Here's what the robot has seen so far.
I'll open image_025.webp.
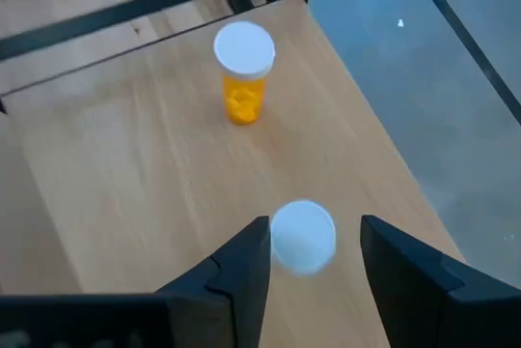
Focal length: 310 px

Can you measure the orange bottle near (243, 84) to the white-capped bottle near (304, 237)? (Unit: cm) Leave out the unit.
7.9
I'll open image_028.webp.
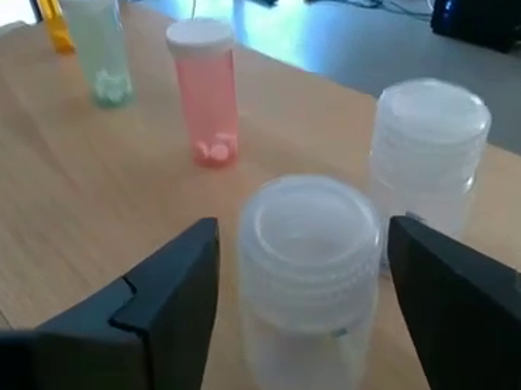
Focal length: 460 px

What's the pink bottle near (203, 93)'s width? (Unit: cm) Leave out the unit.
2.3
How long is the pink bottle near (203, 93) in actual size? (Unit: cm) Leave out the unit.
6.5
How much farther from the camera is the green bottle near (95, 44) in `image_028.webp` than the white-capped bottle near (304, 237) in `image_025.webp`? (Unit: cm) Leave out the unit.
10.9
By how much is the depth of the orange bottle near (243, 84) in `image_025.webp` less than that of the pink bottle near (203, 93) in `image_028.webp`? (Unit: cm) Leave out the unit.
3.5
